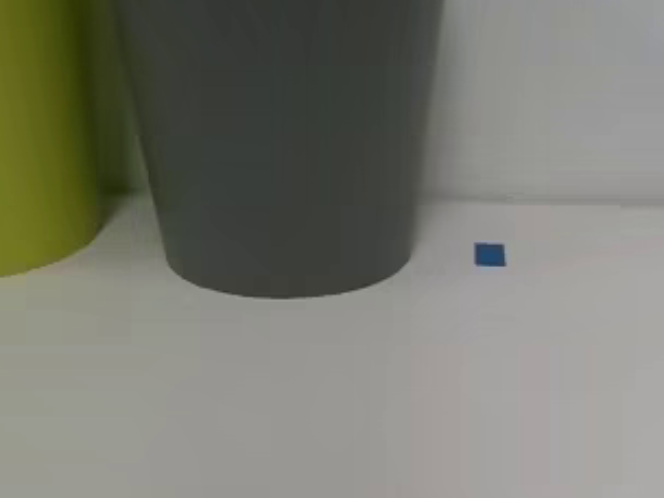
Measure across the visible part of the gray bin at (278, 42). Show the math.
Physical span ~ 16.3 cm
Edge pixels: (126, 64), (432, 68)
Span in the image = sqrt((432 - 126)**2 + (68 - 64)**2) = 306 px
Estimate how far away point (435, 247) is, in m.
0.56
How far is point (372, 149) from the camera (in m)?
0.46
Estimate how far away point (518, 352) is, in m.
0.43
